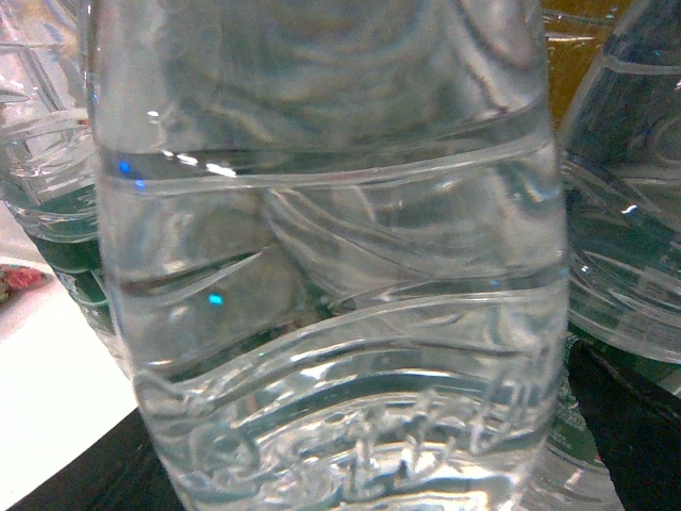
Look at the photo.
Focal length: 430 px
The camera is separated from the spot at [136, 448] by 2.8 inches.
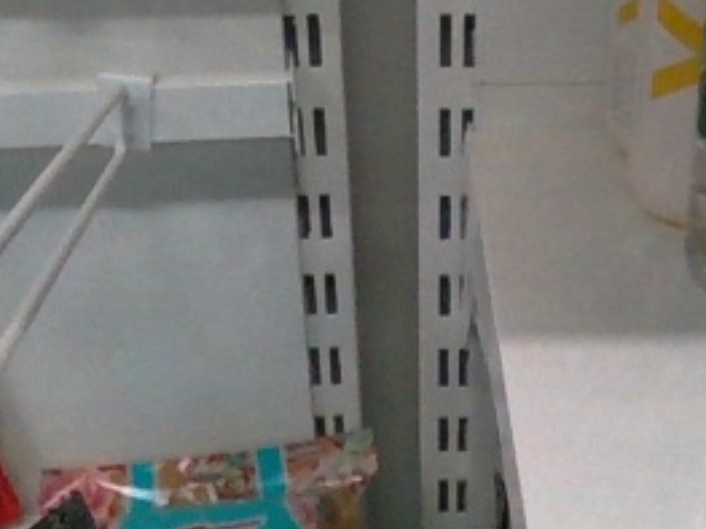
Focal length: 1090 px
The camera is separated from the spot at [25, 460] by 25.9 inches.
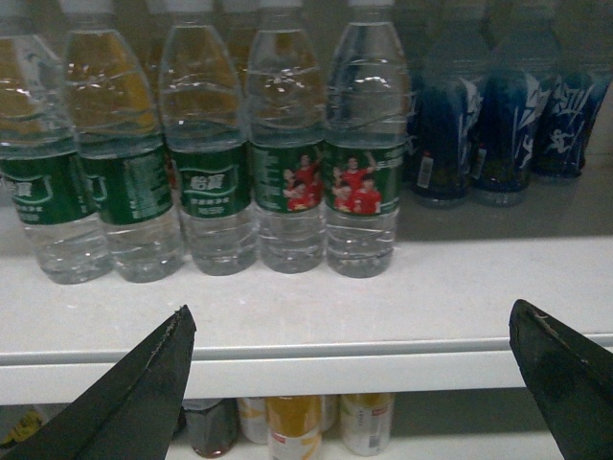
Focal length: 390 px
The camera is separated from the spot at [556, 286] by 12.9 inches.
